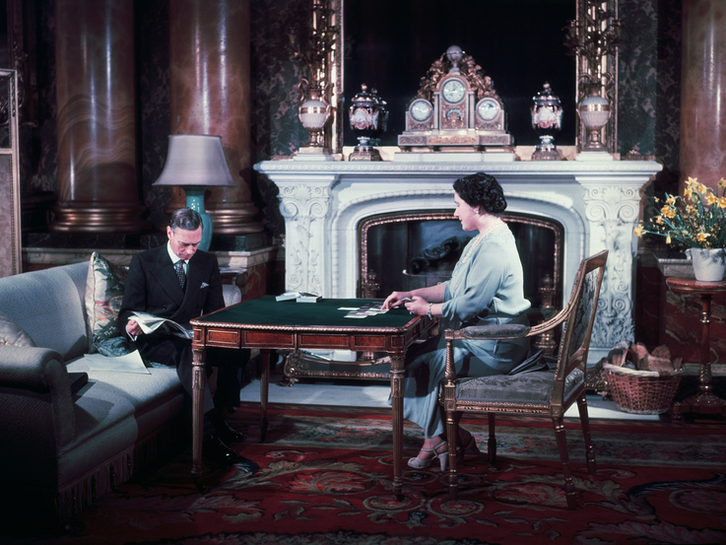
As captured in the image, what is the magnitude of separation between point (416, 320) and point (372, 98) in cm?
268

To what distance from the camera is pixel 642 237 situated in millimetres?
5435

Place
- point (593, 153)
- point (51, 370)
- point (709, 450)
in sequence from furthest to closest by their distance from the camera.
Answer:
1. point (593, 153)
2. point (709, 450)
3. point (51, 370)

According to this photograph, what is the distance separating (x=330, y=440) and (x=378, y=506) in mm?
933

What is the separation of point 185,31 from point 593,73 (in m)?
2.89

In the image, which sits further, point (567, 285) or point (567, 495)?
point (567, 285)

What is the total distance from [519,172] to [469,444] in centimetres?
218

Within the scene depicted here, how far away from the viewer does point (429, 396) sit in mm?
3484

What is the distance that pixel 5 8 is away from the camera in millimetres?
5918

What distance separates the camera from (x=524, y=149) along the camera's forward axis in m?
5.53

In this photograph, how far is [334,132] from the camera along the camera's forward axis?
5791 millimetres

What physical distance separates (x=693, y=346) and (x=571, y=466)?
1856 millimetres

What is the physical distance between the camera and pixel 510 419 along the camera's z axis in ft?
14.8

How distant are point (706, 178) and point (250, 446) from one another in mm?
3410

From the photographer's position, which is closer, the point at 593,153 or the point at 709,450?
the point at 709,450

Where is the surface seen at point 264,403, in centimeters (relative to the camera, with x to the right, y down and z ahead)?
(-53, 71, 416)

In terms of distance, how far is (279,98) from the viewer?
5.91m

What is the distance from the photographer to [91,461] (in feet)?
10.2

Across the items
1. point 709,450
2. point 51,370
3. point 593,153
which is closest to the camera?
point 51,370

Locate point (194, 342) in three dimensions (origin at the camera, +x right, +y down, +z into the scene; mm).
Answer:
(-730, 303, 3347)

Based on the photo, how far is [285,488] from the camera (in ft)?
11.2

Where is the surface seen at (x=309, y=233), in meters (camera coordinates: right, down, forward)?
(-0.39, -0.29, 5.61)

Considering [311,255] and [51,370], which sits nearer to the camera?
[51,370]
